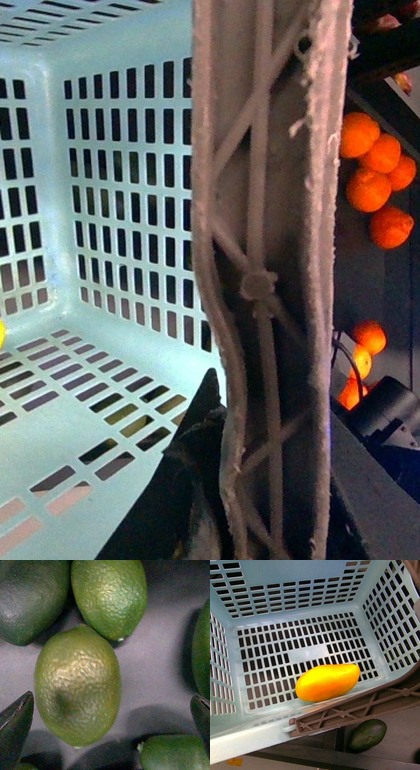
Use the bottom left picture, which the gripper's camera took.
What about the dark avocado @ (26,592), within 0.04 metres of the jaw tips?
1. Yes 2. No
2.
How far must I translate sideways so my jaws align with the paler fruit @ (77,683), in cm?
left: 2.0 centimetres
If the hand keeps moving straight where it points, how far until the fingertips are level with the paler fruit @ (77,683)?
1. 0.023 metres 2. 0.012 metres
1.
